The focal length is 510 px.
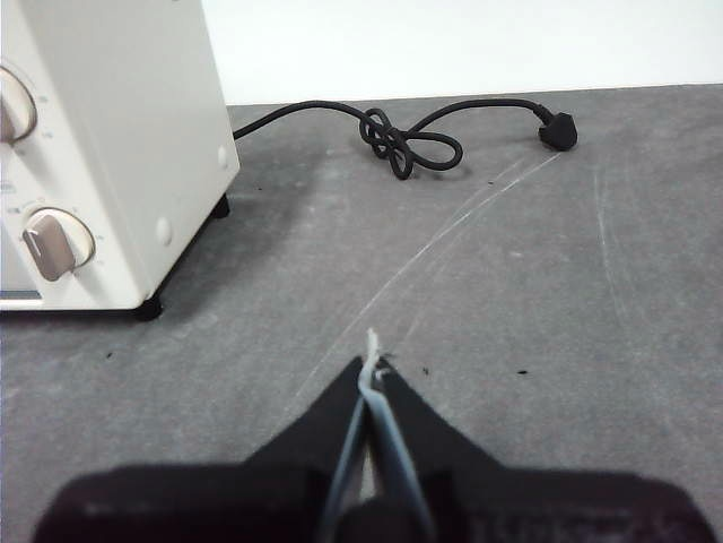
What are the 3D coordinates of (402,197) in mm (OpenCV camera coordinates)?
(30, -67, 469)

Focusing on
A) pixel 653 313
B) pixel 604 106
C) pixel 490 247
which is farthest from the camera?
pixel 604 106

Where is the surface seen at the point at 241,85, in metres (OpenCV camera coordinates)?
(-0.185, -0.264, 0.732)

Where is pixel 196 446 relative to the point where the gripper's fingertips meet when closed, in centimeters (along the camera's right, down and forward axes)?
(-8.7, 6.2, 12.2)

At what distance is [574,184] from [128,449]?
40.4 cm

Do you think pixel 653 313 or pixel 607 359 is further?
pixel 653 313

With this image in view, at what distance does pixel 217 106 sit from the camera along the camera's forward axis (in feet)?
1.36

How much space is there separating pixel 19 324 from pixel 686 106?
0.70 metres

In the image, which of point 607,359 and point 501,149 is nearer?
point 607,359

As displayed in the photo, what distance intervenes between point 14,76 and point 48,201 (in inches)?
2.49

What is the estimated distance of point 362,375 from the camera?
0.11 metres

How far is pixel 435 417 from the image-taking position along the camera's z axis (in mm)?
95

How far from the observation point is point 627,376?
27.2cm

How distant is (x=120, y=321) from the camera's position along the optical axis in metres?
0.34

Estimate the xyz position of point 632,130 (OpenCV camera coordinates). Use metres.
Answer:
(0.283, -0.151, 0.555)

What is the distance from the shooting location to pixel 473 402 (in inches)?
10.44

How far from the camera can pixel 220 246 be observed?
0.42m

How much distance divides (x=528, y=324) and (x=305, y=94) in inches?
21.33

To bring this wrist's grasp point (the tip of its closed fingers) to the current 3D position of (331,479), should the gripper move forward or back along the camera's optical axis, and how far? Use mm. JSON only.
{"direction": "back", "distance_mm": 59}

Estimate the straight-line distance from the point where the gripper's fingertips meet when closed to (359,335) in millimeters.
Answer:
182

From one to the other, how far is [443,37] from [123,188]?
1.690 ft

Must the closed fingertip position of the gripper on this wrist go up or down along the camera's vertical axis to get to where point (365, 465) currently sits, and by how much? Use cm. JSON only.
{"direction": "down", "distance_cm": 6.1}

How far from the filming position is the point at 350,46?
2.252 ft

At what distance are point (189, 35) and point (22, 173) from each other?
0.551ft

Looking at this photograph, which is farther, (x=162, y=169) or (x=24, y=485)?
(x=162, y=169)

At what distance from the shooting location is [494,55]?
2.207 ft

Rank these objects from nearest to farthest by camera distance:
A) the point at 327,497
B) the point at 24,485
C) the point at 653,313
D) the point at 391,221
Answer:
the point at 327,497 → the point at 24,485 → the point at 653,313 → the point at 391,221
